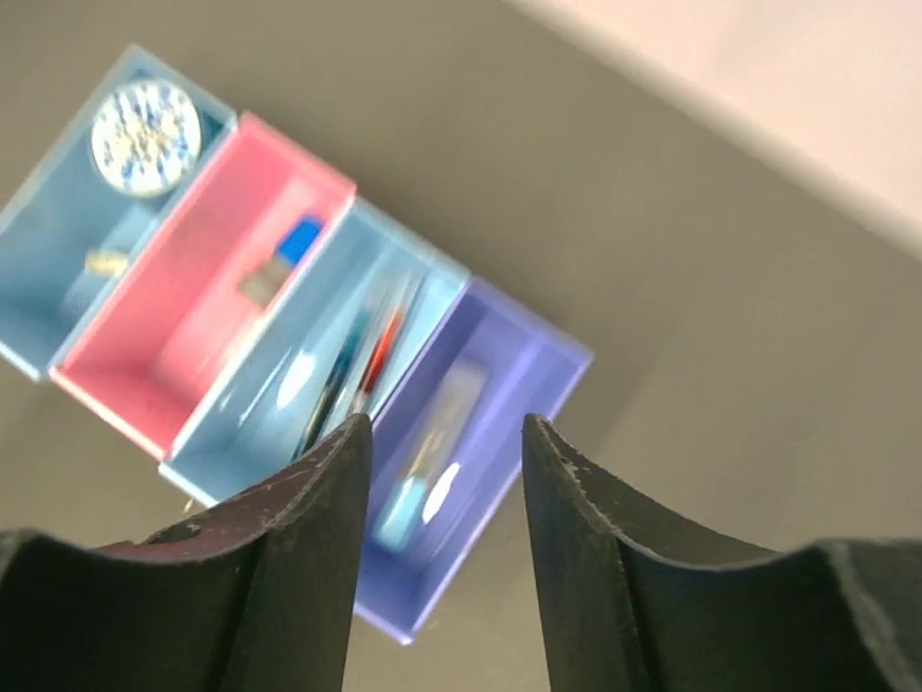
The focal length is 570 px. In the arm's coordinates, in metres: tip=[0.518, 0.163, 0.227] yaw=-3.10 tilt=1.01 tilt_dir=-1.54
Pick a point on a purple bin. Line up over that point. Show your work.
Purple bin: pixel (533, 364)
Going straight down, the gripper lands at: (446, 429)
Error right in the image ≈ 0.054 m
Error up in the image ≈ 0.041 m
Image right, in the arm's axes = (cos(yaw), sin(yaw)) = (cos(-3.10), sin(-3.10)) = (-0.999, -0.042)
Image up, in the arm's axes = (-sin(yaw), cos(yaw)) = (0.042, -0.999)
Move = error right * image right + error up * image up = 0.054 * (-0.999, -0.042) + 0.041 * (0.042, -0.999) = (-0.052, -0.043) m
New position = tip + move = (0.518, 0.163) + (-0.052, -0.043) = (0.466, 0.120) m
Distance to move = sqrt((-0.052)^2 + (-0.043)^2) = 0.067 m
Already lined up (within 0.02 m)? 0.067 >= 0.02, so no
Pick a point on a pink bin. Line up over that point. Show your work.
Pink bin: pixel (146, 361)
Going straight down, the gripper lands at: (446, 429)
Error right in the image ≈ -0.186 m
Error up in the image ≈ 0.041 m
Image right, in the arm's axes = (cos(yaw), sin(yaw)) = (cos(-3.10), sin(-3.10)) = (-0.999, -0.042)
Image up, in the arm's axes = (-sin(yaw), cos(yaw)) = (0.042, -0.999)
Move = error right * image right + error up * image up = -0.186 * (-0.999, -0.042) + 0.041 * (0.042, -0.999) = (0.188, -0.033) m
New position = tip + move = (0.518, 0.163) + (0.188, -0.033) = (0.706, 0.130) m
Distance to move = sqrt(0.188^2 + (-0.033)^2) = 0.191 m
Already lined up (within 0.02 m)? 0.191 >= 0.02, so no
